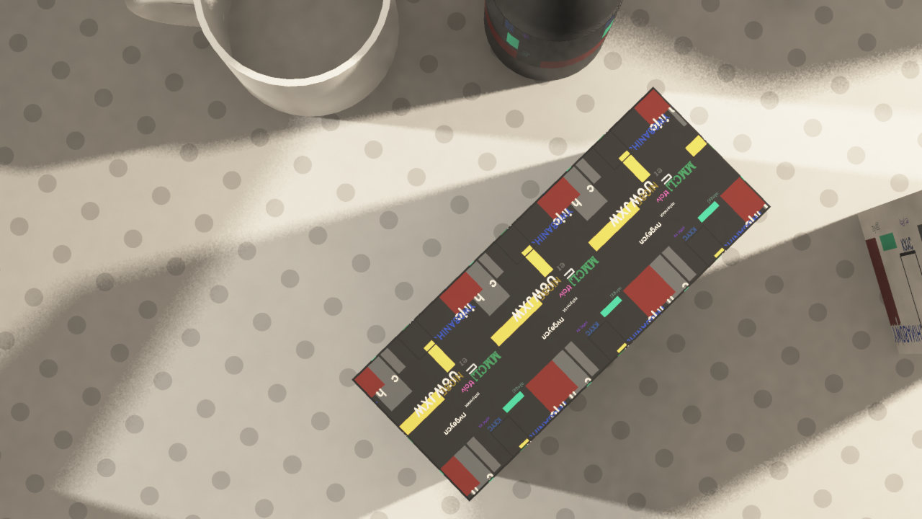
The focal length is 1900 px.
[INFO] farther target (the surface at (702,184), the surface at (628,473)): surface at (628,473)
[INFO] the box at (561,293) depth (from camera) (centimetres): 71
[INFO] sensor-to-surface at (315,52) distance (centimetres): 91
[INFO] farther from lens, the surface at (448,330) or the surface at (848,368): surface at (848,368)
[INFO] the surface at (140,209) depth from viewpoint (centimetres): 91
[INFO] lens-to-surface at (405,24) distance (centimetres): 91
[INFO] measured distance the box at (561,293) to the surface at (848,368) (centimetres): 25
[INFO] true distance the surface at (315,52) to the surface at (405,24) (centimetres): 5
